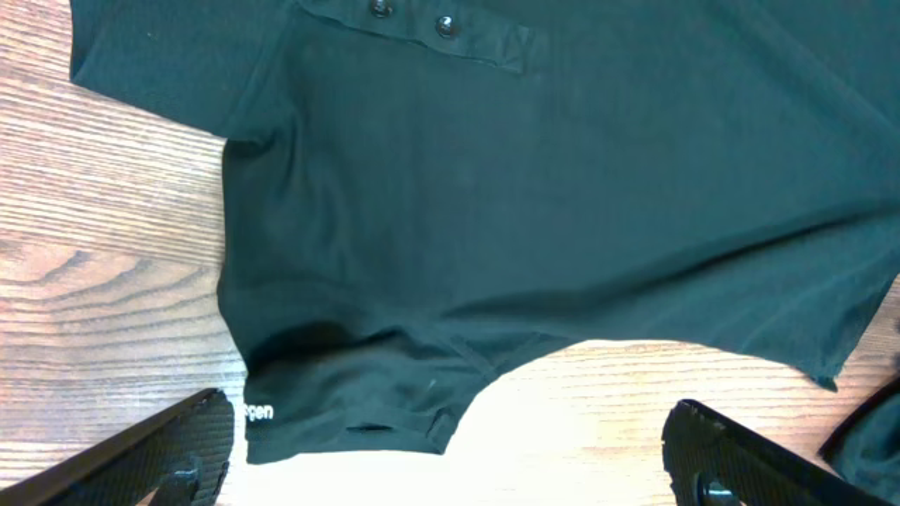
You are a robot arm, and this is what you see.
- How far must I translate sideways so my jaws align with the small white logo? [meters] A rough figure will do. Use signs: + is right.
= -0.12
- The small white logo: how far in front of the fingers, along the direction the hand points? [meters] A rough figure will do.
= 0.14
